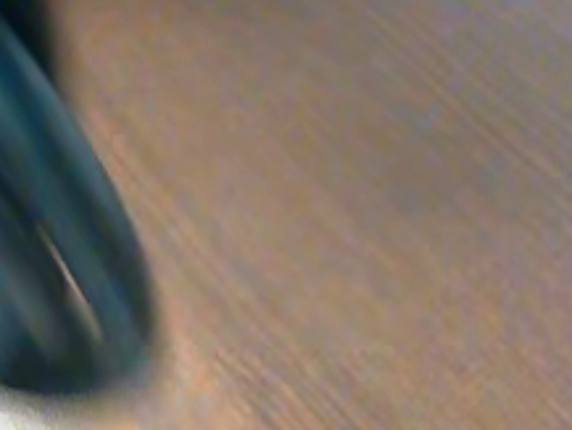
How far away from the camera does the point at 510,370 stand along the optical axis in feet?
1.357

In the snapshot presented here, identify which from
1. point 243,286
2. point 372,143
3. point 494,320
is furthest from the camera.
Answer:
point 372,143

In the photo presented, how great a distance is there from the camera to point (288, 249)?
46.7 centimetres

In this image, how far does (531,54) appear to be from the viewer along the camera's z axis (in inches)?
20.48

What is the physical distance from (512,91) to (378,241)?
0.376 feet

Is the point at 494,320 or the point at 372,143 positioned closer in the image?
the point at 494,320

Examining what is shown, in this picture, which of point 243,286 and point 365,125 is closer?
point 243,286

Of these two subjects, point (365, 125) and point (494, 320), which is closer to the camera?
point (494, 320)

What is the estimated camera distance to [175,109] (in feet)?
1.768

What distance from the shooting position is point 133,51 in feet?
1.888

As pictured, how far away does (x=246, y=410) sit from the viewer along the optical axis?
417 millimetres

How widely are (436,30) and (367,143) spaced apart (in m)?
0.088

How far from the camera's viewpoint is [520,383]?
40.9 cm

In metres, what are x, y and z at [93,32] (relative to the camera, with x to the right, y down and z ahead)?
(-0.133, -0.126, 0.593)

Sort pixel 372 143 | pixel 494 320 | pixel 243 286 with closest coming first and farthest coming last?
pixel 494 320, pixel 243 286, pixel 372 143

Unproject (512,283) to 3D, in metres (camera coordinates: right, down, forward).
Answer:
(0.104, 0.034, 0.439)

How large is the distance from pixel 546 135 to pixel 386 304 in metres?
0.125

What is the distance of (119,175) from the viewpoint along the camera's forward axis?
51.6cm

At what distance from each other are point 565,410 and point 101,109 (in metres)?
0.319

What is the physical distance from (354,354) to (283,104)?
17.0 cm

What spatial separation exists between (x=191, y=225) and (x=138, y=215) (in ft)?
0.112

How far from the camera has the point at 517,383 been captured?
0.409 meters

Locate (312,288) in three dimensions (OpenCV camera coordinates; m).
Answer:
(0.012, 0.038, 0.451)
